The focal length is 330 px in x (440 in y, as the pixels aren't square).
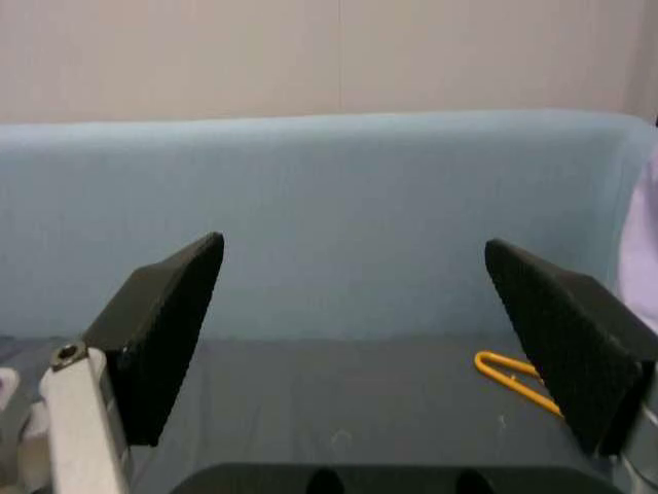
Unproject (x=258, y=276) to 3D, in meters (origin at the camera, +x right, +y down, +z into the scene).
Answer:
(-0.158, 0.050, 0.781)

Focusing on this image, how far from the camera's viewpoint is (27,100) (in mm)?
854

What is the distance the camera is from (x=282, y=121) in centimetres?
72.7

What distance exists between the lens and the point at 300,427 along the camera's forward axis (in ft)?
1.68

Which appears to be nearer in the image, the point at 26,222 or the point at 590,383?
the point at 590,383

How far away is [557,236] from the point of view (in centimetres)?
74.2

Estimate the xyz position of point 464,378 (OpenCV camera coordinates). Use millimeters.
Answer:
(249, 177, 607)

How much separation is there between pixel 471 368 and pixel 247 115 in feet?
2.21

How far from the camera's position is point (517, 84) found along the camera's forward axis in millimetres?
820

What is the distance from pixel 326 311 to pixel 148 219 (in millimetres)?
436

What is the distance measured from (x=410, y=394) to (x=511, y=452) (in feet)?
0.52

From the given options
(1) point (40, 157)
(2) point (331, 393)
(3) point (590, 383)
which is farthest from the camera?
(1) point (40, 157)

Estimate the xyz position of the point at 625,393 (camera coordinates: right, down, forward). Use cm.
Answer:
(6.6, 2.4, 7.4)

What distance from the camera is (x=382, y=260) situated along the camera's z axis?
76.6 cm

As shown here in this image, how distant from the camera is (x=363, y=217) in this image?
74.6 centimetres

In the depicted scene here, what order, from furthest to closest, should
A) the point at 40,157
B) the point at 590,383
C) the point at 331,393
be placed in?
1. the point at 40,157
2. the point at 331,393
3. the point at 590,383

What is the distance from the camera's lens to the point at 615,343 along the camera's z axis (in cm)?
7.8

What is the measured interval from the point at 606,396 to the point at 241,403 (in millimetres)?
546

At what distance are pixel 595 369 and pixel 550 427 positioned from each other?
1.766ft

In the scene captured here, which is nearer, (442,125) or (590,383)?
(590,383)

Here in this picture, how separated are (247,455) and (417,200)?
50.4 cm

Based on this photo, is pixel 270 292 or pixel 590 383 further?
pixel 270 292

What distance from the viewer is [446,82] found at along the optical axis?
82.6 cm
